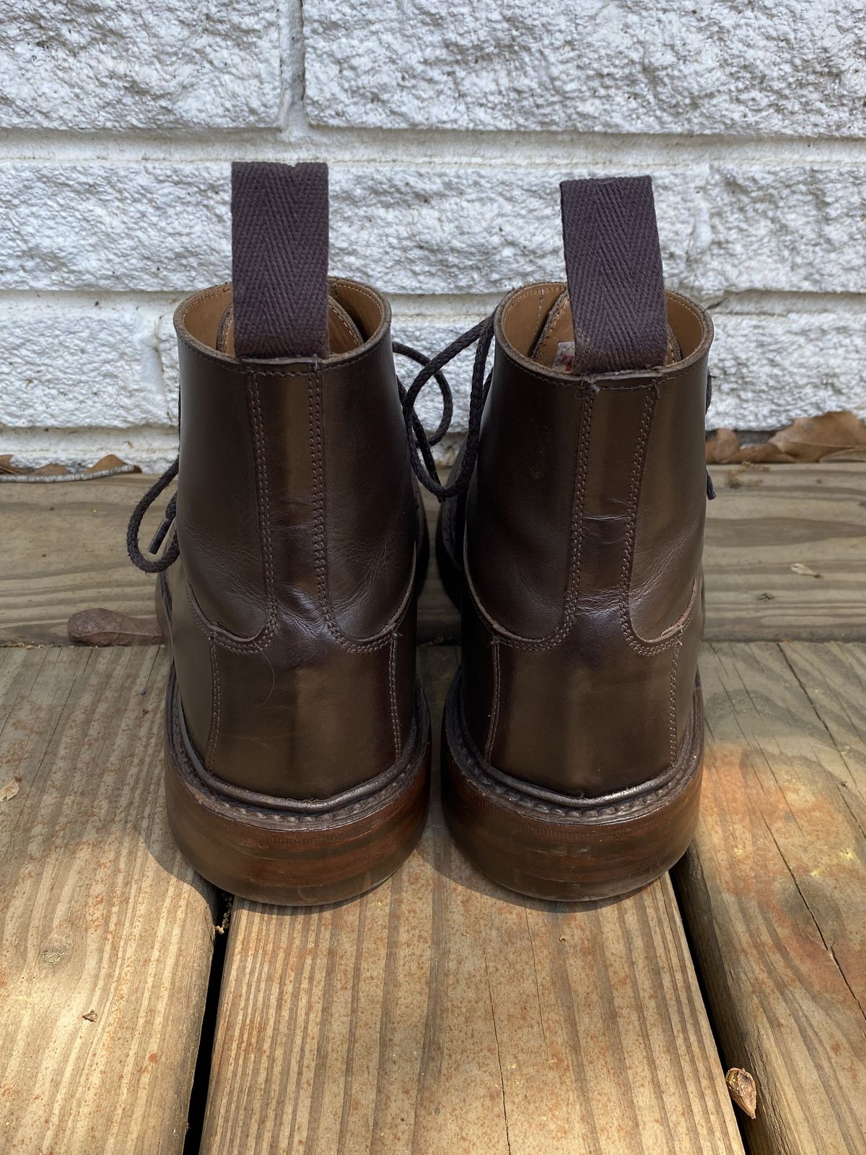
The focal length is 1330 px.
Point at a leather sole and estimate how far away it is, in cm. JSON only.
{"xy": [290, 834], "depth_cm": 41.2}
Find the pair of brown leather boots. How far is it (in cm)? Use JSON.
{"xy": [505, 551], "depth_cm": 41.0}
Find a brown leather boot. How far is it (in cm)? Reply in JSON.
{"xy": [291, 569], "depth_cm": 38.5}
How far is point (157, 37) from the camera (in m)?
0.556
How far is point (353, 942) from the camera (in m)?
0.426
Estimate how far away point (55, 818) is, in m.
0.461
